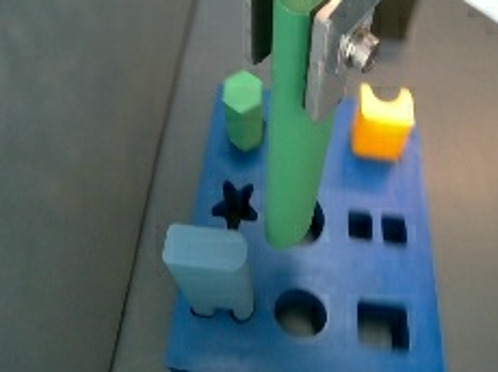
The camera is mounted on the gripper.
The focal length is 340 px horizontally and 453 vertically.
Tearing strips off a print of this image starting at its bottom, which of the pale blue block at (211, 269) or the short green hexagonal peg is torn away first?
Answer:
The pale blue block.
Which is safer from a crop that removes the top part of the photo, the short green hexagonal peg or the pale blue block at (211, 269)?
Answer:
The pale blue block.
